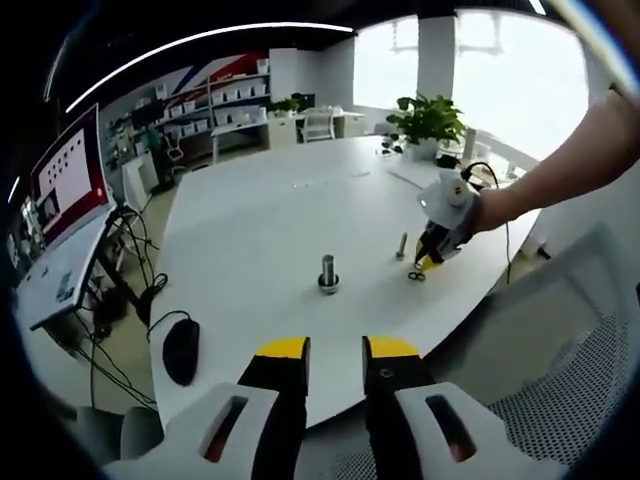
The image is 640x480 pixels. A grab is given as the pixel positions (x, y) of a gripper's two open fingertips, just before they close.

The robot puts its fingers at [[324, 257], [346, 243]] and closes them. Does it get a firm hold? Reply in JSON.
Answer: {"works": false, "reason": "misses"}

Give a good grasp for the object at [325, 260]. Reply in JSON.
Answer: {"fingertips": [[313, 279], [343, 266]]}

